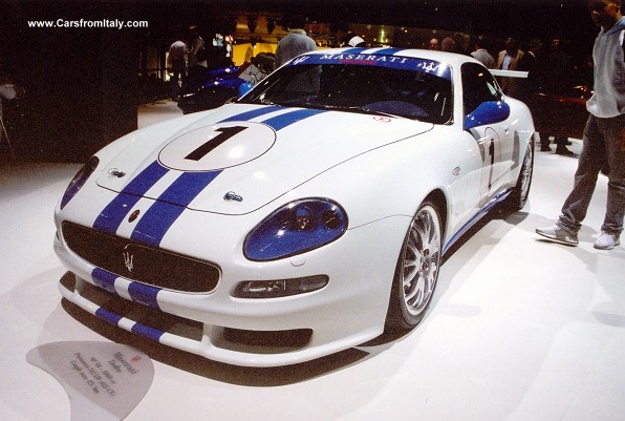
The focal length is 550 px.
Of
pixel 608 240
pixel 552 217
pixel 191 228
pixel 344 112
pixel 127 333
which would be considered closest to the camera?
pixel 191 228

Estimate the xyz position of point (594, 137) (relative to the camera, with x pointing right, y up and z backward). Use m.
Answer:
(1.93, 0.50, -3.76)

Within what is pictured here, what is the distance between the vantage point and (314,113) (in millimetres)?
2833

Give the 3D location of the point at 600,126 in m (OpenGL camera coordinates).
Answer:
(1.91, 0.56, -3.66)

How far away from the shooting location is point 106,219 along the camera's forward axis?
2.06 meters

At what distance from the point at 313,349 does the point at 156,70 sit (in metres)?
12.5

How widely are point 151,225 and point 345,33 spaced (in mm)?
4712

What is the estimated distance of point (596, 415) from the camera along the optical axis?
6.60 ft

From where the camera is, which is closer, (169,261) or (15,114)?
(169,261)

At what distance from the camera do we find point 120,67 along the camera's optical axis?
569cm

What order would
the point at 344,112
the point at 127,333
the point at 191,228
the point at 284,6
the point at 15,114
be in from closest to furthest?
1. the point at 191,228
2. the point at 127,333
3. the point at 344,112
4. the point at 15,114
5. the point at 284,6

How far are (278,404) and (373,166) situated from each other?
0.97 metres

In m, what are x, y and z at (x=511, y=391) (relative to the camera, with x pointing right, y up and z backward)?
(0.77, -0.70, -2.12)

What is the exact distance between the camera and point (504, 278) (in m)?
3.24

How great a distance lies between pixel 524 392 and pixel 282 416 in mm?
954

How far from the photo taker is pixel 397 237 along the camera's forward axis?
212cm

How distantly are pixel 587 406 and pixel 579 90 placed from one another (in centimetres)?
695

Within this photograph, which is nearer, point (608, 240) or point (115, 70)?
point (608, 240)

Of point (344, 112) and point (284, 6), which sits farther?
point (284, 6)

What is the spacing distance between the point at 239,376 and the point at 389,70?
191 cm

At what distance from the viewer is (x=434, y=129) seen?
272 cm

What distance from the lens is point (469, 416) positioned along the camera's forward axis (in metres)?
1.95

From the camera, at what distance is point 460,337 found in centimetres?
251
